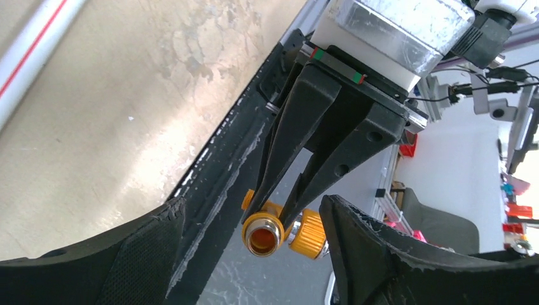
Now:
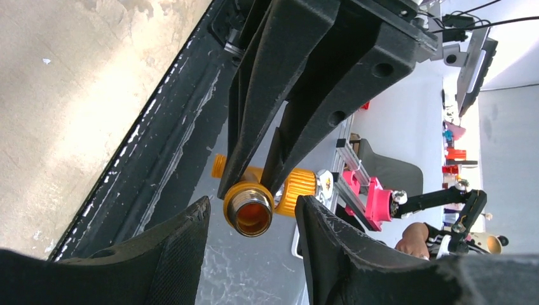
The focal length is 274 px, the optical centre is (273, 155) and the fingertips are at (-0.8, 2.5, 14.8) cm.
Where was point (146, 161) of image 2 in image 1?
[195, 202]
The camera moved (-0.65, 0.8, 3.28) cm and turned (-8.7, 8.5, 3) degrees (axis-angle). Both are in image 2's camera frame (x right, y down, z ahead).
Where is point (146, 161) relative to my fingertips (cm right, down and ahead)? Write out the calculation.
In image 1: (195, 202)
Lens distortion: small
Without the rotation = (195, 202) rotated by (8.7, -8.5, -3) degrees = (152, 167)
Disparity in x = 152 - 146 = 6 px, too small to triangulate
Estimated depth ≈ 32.8 cm
Right of the camera = (x - centre x) * depth / focal length = (146 - 273) * 32.8 / 274 = -15.2 cm
Down from the camera = (y - centre y) * depth / focal length = (161 - 155) * 32.8 / 274 = 0.7 cm
From the fingertips = (right, down, depth) - fingertips = (-15.2, 0.7, 32.8) - (-0.8, 2.5, 14.8) = (-14.4, -1.8, 18.0) cm
Would the fingertips close on that exact spot? no
